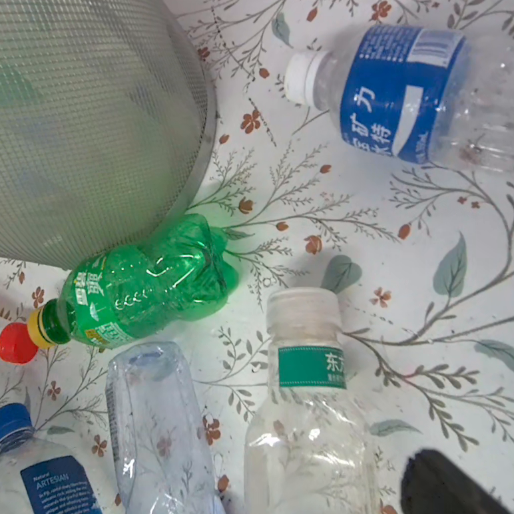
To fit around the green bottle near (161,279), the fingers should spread 2.3 inches.
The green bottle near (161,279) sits 10.8 inches from the camera.
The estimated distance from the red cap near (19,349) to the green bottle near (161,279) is 6.7 inches.
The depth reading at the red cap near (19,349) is 14.6 inches.
